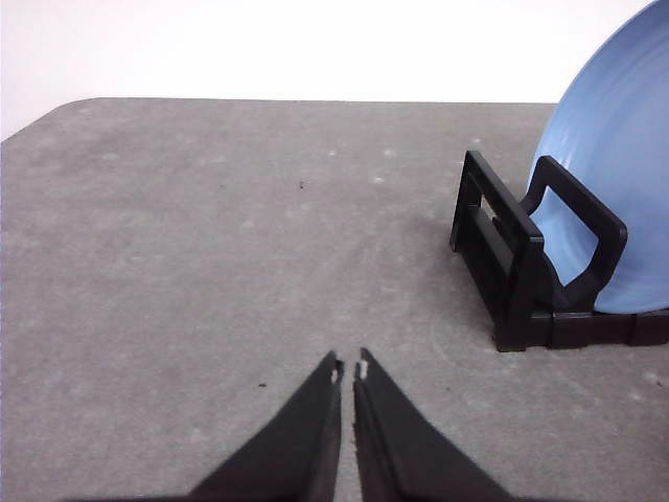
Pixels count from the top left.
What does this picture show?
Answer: A grey, speckled surface with a black rack on the right holding a light blue plate, and dark gripper fingers at the bottom edge.
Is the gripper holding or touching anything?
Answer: No, the gripper doesn't appear to be holding anything.
Depth estimate for the rack at (518, 277), please.
Answer: about 25.4 cm
